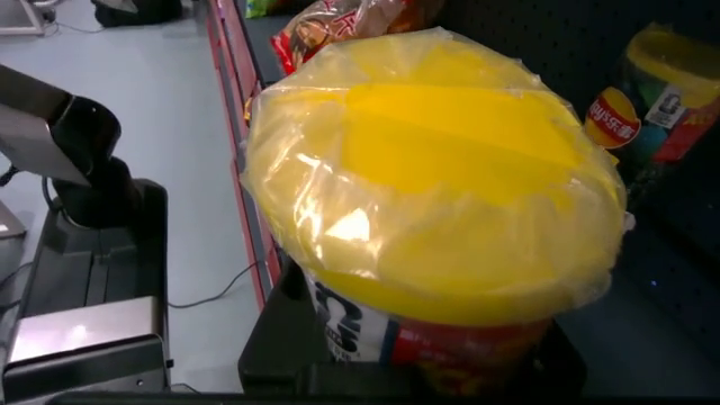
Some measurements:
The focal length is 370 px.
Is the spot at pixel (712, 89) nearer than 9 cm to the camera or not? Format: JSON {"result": false}
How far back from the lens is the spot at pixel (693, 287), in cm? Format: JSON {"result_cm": 33.2}
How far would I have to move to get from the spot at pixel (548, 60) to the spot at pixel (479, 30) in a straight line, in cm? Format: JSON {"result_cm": 13.8}
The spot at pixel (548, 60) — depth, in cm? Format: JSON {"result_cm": 44.6}
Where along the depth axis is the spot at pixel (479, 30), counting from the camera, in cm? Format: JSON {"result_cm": 54.5}
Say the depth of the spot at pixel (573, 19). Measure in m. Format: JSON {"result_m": 0.410}
